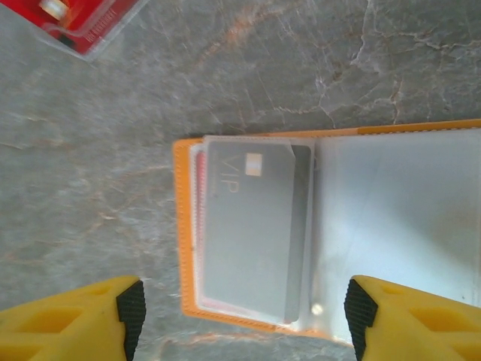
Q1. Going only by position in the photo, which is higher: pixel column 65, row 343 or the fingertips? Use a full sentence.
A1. The fingertips are higher in the photo.

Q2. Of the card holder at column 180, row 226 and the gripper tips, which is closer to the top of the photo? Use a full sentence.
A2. The card holder at column 180, row 226 is nearer the top of the photo than the gripper tips.

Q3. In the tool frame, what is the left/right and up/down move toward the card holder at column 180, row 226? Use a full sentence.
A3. The gripper should go 3.8 centimeters to the left and 3.0 centimeters down.

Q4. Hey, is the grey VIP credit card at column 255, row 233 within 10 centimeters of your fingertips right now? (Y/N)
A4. Y

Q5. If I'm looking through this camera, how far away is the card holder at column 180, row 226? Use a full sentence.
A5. From where the picture was taken, the card holder at column 180, row 226 is about 17.5 centimeters away.

